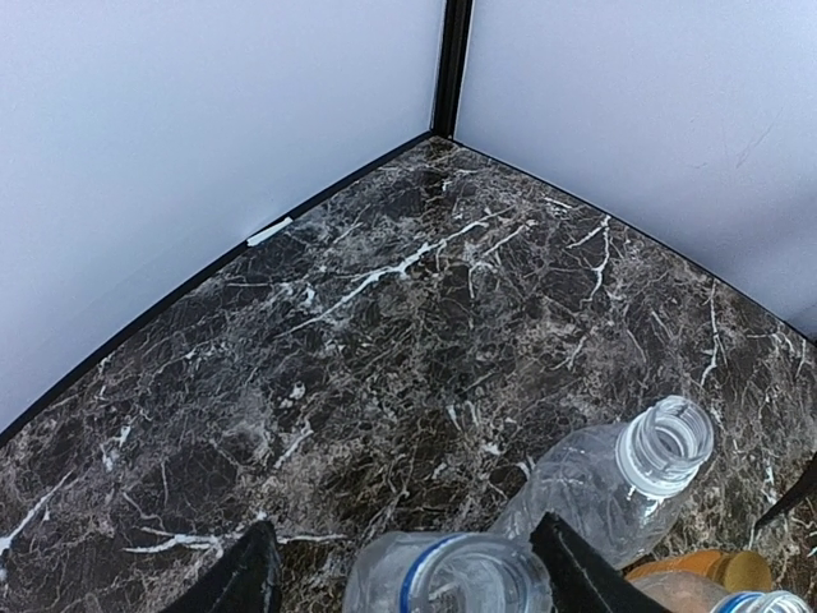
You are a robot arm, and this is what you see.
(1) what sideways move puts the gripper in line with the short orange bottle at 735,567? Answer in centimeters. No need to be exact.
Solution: 18 cm right.
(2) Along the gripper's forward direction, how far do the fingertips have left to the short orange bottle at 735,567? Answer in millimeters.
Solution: 25 mm.
